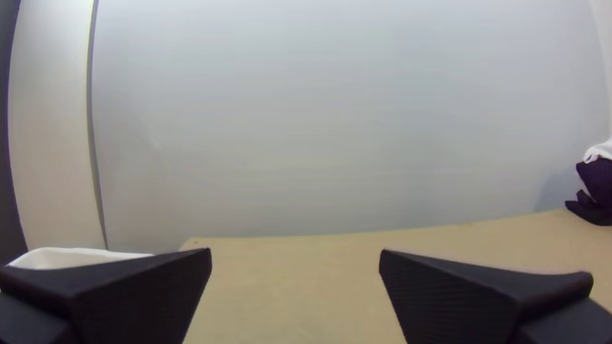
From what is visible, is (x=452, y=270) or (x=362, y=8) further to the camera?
(x=362, y=8)

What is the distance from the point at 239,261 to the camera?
40.7 cm

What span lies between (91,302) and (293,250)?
0.414 m

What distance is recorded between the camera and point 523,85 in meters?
0.630

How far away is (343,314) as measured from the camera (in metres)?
0.281

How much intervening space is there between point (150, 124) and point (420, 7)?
0.755 metres

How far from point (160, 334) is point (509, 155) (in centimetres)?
86.8

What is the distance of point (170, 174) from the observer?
674mm

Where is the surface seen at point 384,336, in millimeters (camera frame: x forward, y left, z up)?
(241, -79, -160)

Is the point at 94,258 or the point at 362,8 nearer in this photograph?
the point at 94,258

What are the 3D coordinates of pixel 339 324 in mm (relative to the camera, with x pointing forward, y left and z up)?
(265, -36, -157)

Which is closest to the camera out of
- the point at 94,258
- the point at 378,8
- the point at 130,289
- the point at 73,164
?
the point at 130,289

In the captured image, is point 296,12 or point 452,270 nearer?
point 452,270

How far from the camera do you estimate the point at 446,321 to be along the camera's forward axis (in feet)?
0.208

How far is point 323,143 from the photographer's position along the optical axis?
663 millimetres

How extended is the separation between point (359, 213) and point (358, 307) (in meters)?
0.406

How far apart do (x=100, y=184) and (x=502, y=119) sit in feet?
3.802

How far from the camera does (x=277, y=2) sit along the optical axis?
0.607m

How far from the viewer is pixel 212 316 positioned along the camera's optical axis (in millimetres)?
273

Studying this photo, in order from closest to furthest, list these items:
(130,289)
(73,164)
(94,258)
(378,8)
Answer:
(130,289) → (94,258) → (378,8) → (73,164)

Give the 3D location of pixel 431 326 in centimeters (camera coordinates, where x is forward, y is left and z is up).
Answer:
(7.0, -3.7, -4.5)

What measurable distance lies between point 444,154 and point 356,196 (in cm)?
25.3

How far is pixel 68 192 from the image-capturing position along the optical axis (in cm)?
69.2
